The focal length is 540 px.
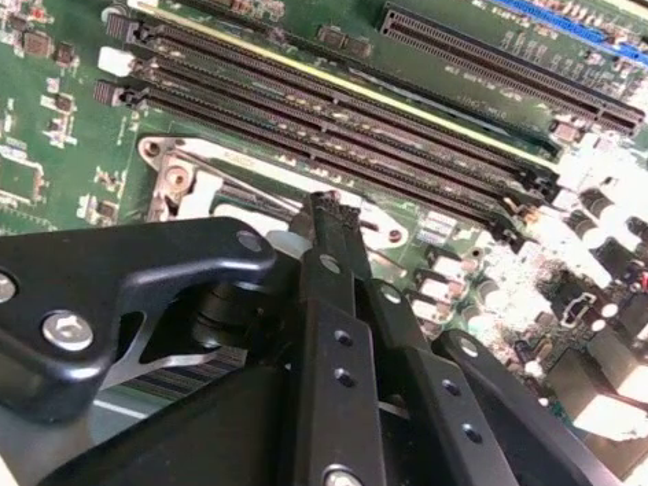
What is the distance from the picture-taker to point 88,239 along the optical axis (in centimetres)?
8.8

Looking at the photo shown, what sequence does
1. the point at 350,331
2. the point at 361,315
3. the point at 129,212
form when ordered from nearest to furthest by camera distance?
1. the point at 350,331
2. the point at 361,315
3. the point at 129,212

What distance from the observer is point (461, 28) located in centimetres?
17.5

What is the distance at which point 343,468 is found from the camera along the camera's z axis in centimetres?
6.6

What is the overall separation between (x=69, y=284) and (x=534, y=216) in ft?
0.508

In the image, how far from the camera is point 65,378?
0.212 ft

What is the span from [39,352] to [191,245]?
0.135ft

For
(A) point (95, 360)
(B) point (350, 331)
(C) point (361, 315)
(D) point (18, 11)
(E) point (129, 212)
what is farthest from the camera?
(E) point (129, 212)

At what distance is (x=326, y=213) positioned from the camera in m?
0.151

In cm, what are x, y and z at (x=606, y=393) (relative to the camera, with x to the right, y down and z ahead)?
(10.6, 5.7, 20.9)

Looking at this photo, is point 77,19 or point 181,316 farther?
point 77,19

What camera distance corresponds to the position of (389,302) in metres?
0.124

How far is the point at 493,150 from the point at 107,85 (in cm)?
12.7

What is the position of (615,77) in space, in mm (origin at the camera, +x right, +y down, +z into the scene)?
(94, -54, 184)

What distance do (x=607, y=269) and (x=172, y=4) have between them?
0.177 meters

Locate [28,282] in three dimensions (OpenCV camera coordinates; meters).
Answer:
(-0.042, 0.005, 0.073)

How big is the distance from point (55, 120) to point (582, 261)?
0.201m

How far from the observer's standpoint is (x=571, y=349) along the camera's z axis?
231 mm

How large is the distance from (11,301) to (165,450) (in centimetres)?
2.9

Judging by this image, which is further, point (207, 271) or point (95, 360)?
point (207, 271)

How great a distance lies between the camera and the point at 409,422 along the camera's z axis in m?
0.090

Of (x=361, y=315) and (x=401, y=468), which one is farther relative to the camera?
(x=361, y=315)

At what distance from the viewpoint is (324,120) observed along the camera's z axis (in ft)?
0.601
